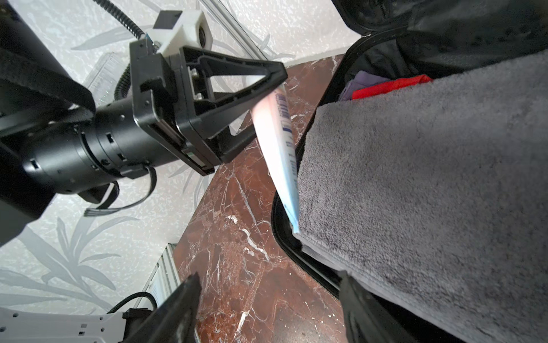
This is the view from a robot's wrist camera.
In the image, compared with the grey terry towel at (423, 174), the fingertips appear lower.
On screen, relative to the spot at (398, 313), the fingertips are higher.
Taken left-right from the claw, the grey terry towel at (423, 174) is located 14.4 cm right.
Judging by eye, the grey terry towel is 17.5 cm from the camera.
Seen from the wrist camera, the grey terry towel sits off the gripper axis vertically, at 0.8 cm up.
